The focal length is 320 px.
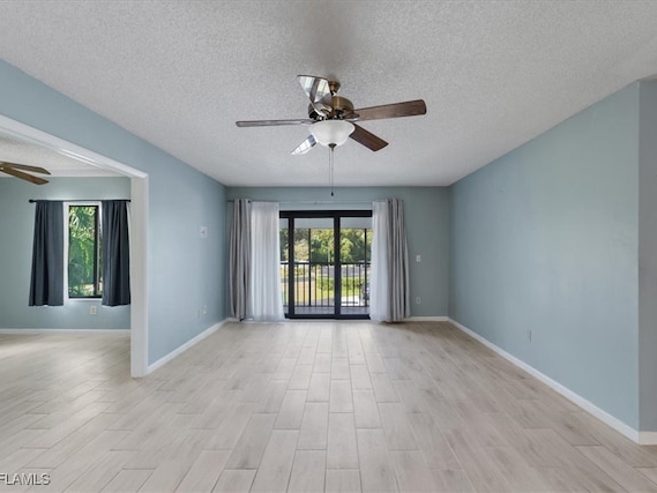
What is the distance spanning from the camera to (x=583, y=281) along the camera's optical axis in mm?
2634

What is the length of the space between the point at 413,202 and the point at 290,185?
230 cm

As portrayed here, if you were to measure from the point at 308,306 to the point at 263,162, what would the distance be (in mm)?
3215

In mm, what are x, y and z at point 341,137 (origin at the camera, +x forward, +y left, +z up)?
(2195, -92, 749)

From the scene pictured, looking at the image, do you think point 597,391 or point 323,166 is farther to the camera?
point 323,166

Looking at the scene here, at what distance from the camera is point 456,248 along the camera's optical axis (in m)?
5.51

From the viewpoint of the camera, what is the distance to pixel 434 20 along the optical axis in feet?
5.16

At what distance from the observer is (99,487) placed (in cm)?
183

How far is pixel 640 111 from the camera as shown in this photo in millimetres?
2139

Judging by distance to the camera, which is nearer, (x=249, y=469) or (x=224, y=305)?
(x=249, y=469)

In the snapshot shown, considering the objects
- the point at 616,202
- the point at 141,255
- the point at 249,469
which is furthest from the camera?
the point at 141,255

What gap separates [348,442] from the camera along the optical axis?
2196 millimetres

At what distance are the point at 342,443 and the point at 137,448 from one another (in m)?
1.37

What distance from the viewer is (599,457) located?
6.51 ft

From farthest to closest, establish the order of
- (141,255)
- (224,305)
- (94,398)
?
(224,305) → (141,255) → (94,398)

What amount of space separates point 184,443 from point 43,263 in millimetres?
4665

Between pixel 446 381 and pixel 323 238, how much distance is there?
11.7ft

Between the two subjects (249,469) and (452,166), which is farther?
(452,166)

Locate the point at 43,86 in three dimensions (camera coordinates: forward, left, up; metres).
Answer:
(2.32, 2.00, 1.13)

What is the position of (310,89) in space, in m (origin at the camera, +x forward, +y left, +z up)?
(1.86, 0.10, 0.92)

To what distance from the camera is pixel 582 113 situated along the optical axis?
102 inches

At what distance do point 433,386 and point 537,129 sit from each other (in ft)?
8.82

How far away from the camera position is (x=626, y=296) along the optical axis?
7.30 feet
